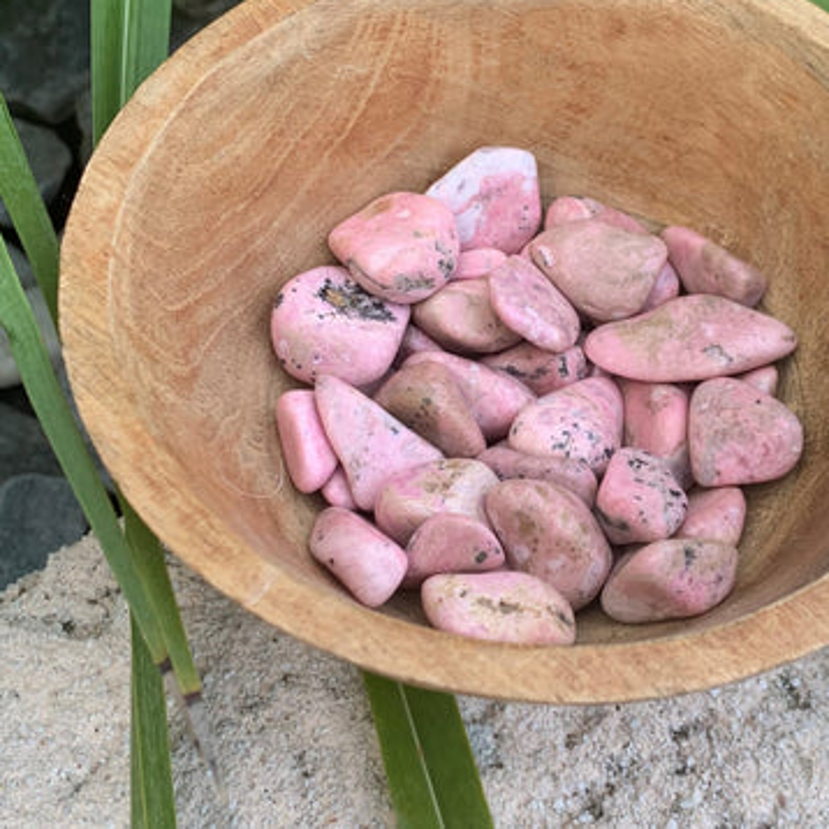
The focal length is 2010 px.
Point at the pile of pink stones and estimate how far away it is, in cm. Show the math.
Location: (531, 404)
Opposite edges: (272, 329), (786, 473)
Span in pixels = √((786 - 272)² + (473 - 329)²) = 534 px
Actual span ≈ 8.7 cm
Distance = focal length · actual span / span in pixels = 2010 · 8.7 / 534 = 32.7 cm
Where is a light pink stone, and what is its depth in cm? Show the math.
Location: (691, 341)
Opposite edges: (584, 348), (793, 334)
Span in pixels = √((793 - 584)² + (348 - 334)²) = 209 px
Actual span ≈ 3.5 cm
Distance = focal length · actual span / span in pixels = 2010 · 3.5 / 209 = 33.7 cm
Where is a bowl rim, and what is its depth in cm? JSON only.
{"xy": [582, 661], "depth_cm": 26.7}
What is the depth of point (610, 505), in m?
0.31
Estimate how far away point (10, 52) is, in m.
0.48
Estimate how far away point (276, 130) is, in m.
0.33
